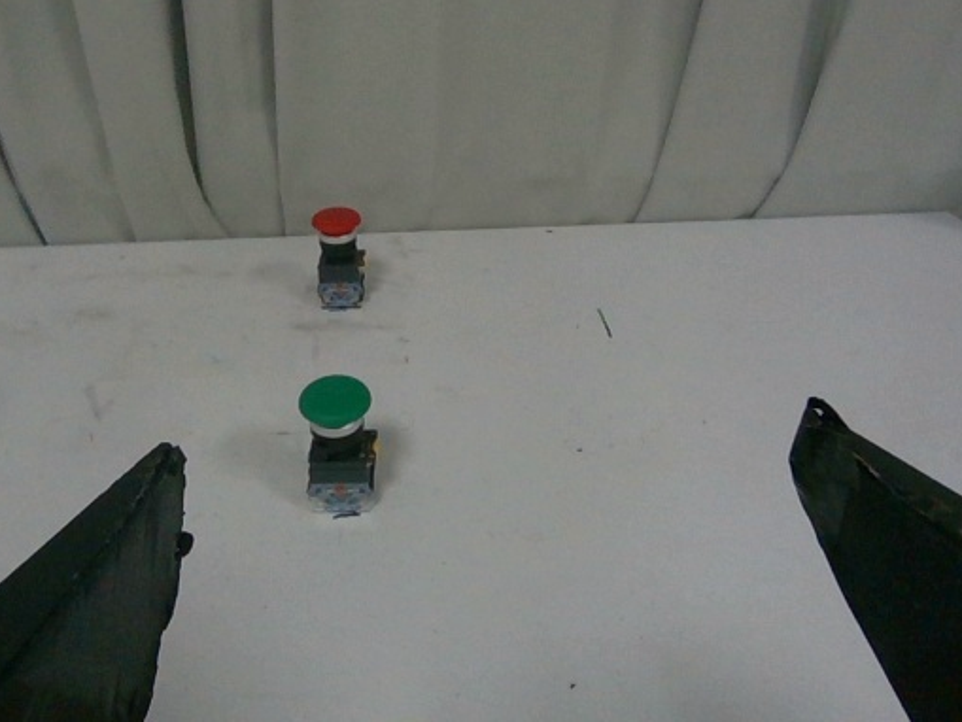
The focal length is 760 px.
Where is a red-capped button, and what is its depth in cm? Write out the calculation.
Location: (335, 222)
Edge pixels: (312, 222), (360, 222)
Size in pixels = 360 - 312 = 48 px
Real size ≈ 3.6 cm
Distance = focal length · real size / size in pixels = 760 · 3.6 / 48 = 57.0 cm
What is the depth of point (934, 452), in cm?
45.6
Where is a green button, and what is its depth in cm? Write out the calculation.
Location: (335, 401)
Edge pixels: (299, 401), (369, 401)
Size in pixels = 369 - 299 = 70 px
Real size ≈ 3.6 cm
Distance = focal length · real size / size in pixels = 760 · 3.6 / 70 = 39.1 cm
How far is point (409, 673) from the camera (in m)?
0.343
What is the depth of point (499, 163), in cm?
66.5
